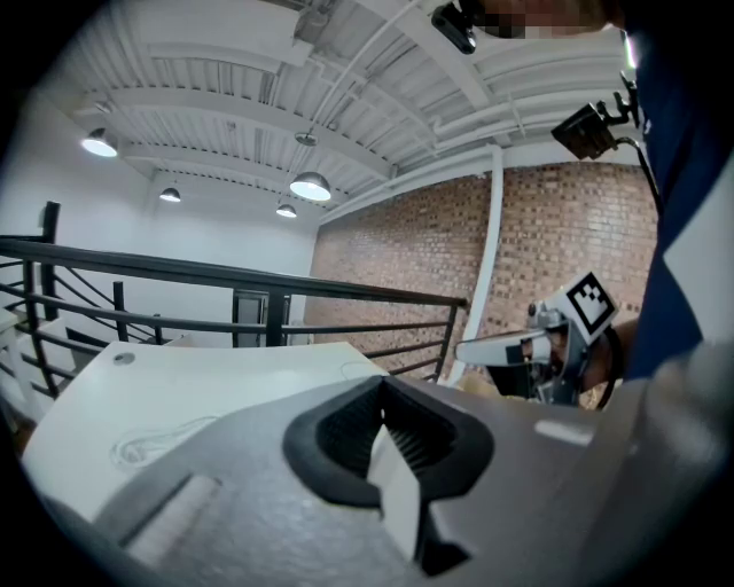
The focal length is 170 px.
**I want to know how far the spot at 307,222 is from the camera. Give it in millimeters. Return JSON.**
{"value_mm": 4722}

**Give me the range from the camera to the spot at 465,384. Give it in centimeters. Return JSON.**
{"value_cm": 120.7}

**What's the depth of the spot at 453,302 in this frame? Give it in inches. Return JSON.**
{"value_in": 56.5}

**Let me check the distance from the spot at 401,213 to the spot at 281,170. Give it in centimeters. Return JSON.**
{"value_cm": 283.8}

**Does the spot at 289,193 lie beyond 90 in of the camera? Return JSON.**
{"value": true}

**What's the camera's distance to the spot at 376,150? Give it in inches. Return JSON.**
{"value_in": 86.5}

